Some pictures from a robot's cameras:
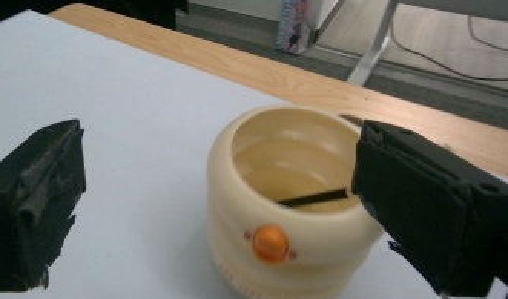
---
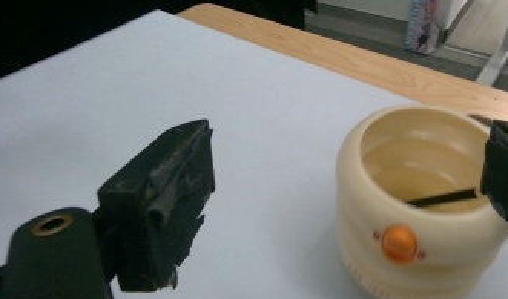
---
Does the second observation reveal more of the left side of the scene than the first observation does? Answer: yes
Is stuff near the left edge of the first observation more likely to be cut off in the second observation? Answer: no
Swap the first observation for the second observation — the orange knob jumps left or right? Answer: right
